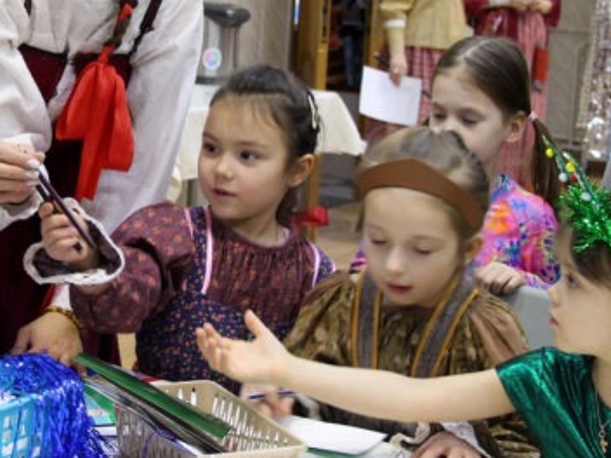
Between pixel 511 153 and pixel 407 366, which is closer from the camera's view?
pixel 407 366

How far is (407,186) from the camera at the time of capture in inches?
73.6

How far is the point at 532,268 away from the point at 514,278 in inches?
12.7

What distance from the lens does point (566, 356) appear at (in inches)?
68.3

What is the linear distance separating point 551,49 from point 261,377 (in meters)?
9.31

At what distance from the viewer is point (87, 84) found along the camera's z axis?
2009 millimetres

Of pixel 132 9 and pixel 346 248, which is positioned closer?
pixel 132 9

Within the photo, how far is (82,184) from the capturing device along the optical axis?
2.09 meters

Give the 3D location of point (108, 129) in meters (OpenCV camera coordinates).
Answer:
(-0.31, -0.16, 2.03)

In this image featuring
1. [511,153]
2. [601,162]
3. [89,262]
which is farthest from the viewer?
[601,162]

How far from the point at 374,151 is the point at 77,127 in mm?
471

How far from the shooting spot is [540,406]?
1.72 meters

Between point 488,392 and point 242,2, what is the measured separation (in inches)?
218

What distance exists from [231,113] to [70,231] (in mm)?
396

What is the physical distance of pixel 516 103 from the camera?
2.52 meters

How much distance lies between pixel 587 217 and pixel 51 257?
2.44 ft

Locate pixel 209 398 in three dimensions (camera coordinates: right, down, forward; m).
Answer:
(-0.13, 0.23, 1.72)

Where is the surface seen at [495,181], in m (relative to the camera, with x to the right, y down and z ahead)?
(0.37, -0.09, 2.56)

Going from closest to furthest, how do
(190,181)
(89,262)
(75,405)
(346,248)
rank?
(75,405)
(89,262)
(190,181)
(346,248)

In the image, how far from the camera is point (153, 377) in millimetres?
2013

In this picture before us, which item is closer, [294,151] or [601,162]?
[294,151]

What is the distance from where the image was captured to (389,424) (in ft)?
6.25

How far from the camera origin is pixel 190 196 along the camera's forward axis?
556 cm
